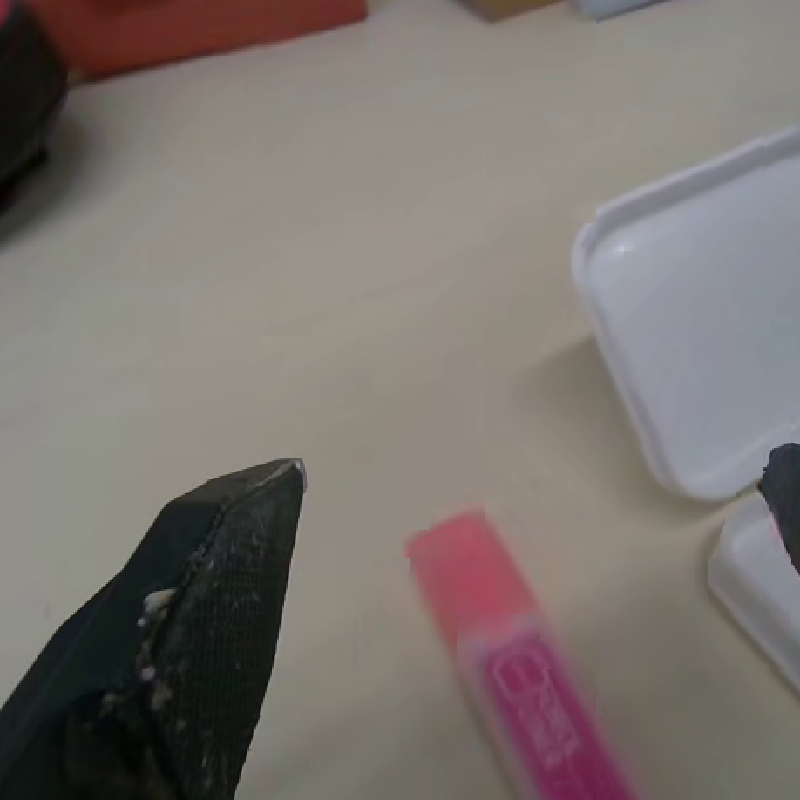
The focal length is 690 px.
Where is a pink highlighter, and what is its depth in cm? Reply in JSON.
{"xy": [478, 596], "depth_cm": 19.0}
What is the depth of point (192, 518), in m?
0.074
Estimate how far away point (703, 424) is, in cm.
19.8
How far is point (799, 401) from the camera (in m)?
0.210
